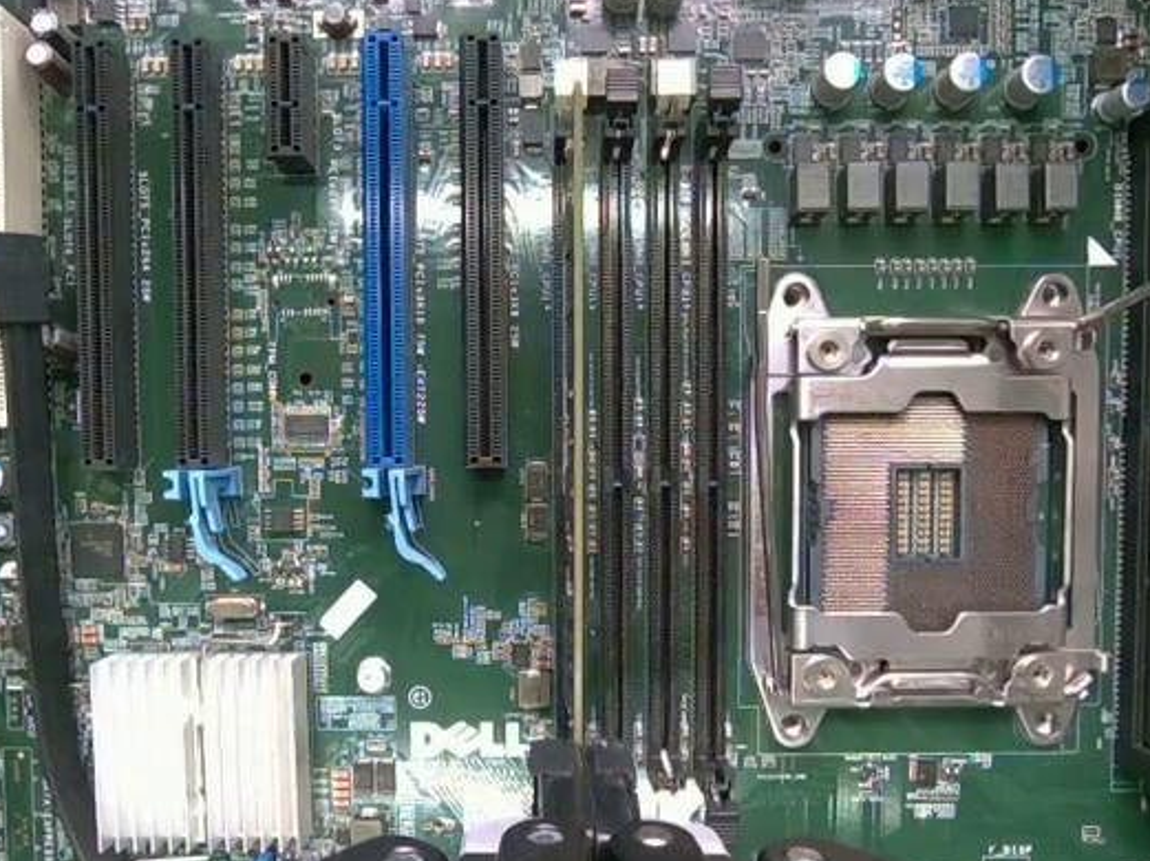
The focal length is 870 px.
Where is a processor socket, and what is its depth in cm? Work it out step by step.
Pixel: (925, 449)
Endpoints: (925, 319), (925, 705)
Span in pixels = 705 − 319 = 386 px
True span ≈ 8.3 cm
Depth = focal length × true span ÷ span in pixels = 870 × 8.3 ÷ 386 = 18.7 cm
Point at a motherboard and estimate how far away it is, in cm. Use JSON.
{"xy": [484, 356], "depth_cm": 18.8}
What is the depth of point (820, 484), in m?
0.187
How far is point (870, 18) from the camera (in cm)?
18.6
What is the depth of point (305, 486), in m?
0.191
